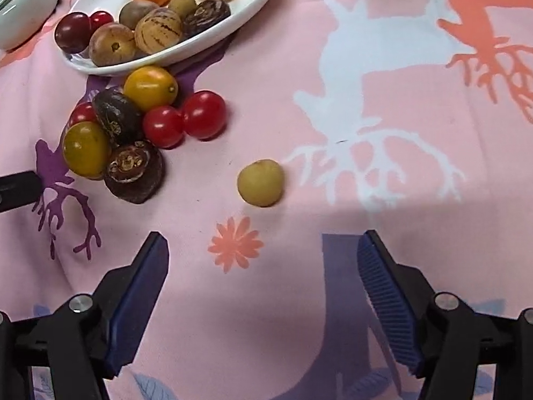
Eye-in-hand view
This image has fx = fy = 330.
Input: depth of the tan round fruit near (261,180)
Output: ~18.1 centimetres
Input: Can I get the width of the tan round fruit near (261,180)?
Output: ~2.6 centimetres
